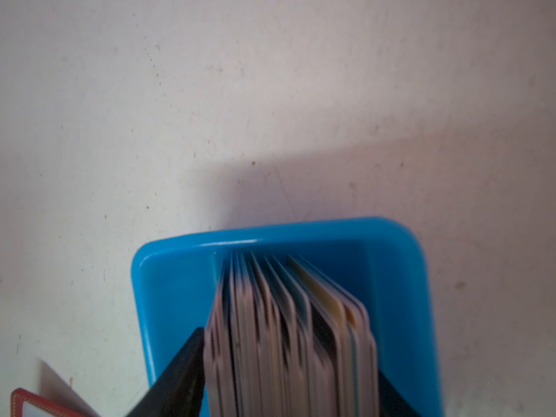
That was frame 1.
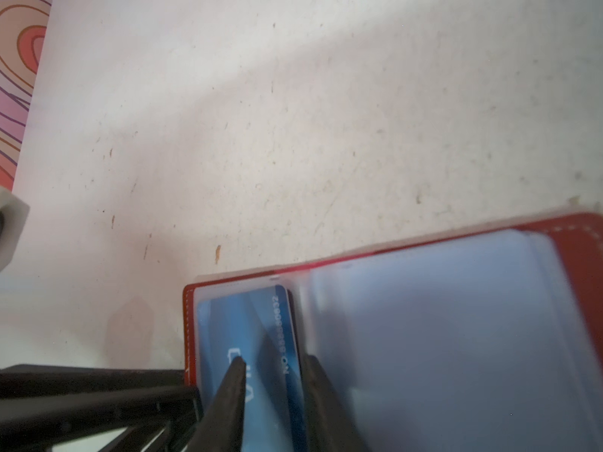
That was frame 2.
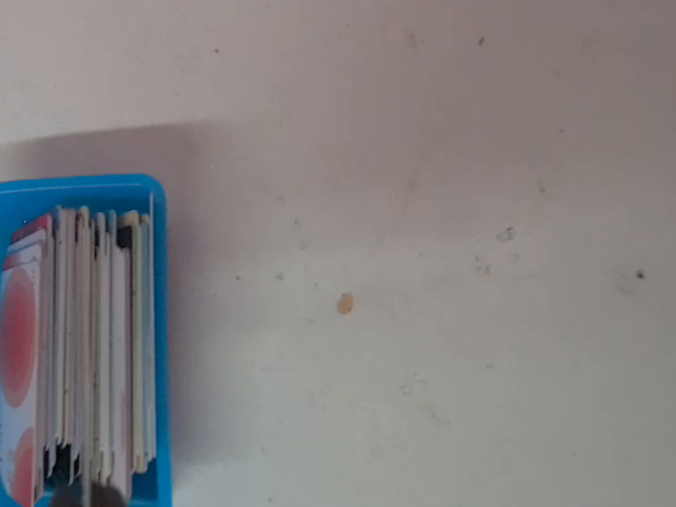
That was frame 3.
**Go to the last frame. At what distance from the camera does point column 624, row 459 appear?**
11.0 inches

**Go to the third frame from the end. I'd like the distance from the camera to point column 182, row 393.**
2.6 inches

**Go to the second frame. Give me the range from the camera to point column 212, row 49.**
6.4 inches

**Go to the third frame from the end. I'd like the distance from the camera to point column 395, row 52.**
3.6 inches

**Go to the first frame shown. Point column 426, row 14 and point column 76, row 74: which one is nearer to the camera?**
point column 426, row 14

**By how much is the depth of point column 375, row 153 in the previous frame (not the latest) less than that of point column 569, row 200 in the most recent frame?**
7.3 inches

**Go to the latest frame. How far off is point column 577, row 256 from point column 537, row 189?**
1.0 inches

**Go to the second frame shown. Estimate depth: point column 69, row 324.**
7.8 inches

